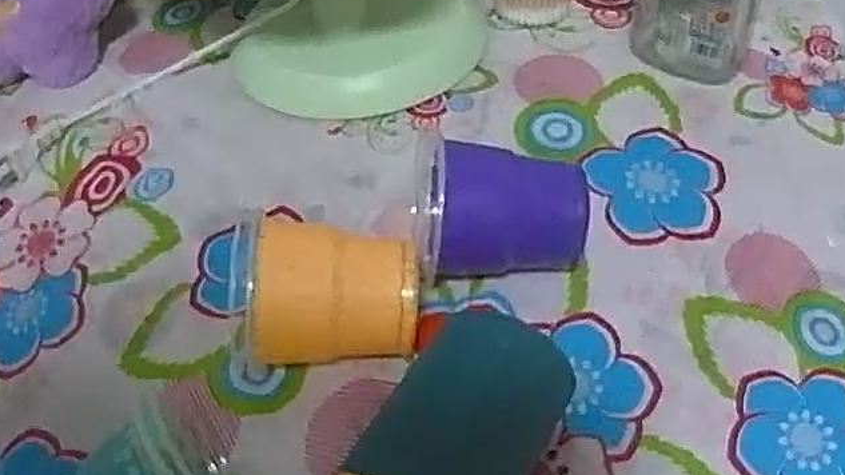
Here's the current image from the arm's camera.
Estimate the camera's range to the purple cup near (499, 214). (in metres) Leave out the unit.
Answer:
0.373
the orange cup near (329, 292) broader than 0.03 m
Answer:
yes
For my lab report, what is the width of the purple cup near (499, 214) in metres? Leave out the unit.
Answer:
0.079
